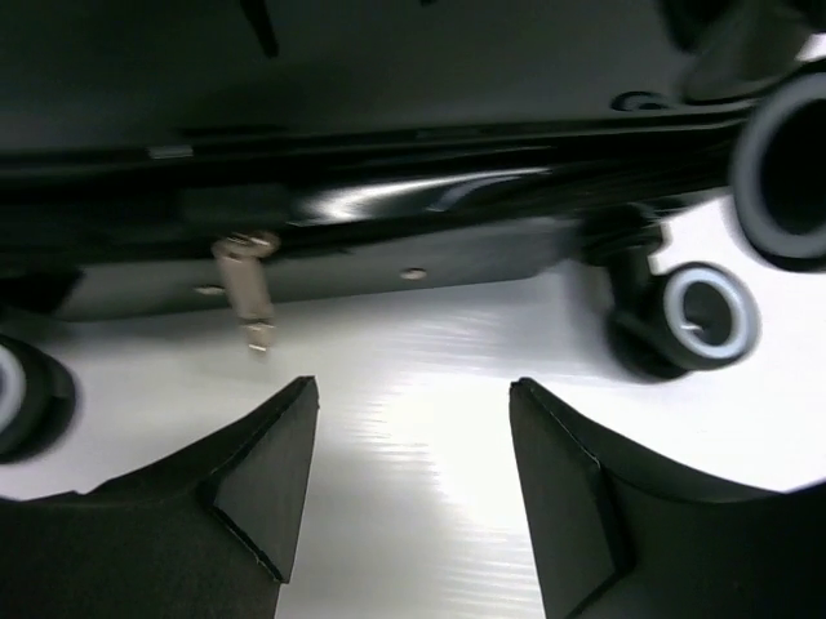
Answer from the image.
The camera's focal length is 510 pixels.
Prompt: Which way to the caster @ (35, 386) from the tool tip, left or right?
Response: left

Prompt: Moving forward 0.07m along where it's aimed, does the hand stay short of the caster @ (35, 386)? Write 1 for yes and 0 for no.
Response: 0

